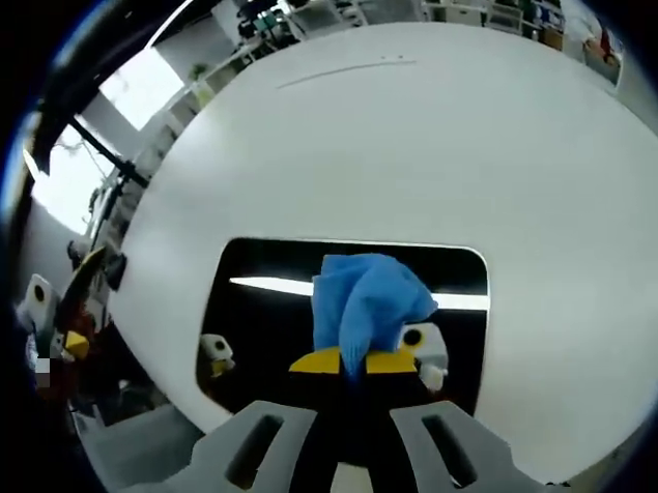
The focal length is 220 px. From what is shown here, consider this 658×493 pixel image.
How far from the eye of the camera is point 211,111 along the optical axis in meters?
0.53

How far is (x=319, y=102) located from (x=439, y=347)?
13.25 inches

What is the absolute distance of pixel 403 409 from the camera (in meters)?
0.05

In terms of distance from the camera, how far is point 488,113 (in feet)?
0.55

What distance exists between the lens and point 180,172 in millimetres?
380

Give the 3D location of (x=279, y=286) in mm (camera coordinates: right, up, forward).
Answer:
(-39, -31, 166)

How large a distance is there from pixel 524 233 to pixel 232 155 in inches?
14.63

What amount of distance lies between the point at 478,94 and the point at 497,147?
0.12m

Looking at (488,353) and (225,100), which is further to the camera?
(225,100)

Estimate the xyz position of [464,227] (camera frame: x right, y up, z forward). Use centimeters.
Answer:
(9.7, 1.4, 13.6)

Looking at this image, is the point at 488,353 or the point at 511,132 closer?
the point at 488,353

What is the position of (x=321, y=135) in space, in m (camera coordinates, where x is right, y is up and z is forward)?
(-0.010, 0.131, 0.234)

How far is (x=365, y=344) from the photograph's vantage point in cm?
9.0

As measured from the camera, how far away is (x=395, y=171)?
0.18m

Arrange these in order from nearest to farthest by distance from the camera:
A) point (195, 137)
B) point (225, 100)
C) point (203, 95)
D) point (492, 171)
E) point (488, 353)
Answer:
point (488, 353) < point (492, 171) < point (195, 137) < point (225, 100) < point (203, 95)

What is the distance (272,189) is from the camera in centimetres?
22.2

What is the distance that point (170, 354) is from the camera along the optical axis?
189mm

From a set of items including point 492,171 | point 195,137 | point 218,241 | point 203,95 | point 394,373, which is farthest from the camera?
point 203,95

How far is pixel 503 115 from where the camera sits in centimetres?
16.1

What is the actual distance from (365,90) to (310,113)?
87 millimetres

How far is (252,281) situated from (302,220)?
68 mm

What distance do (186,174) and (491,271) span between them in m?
0.49

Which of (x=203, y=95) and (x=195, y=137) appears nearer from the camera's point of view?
(x=195, y=137)
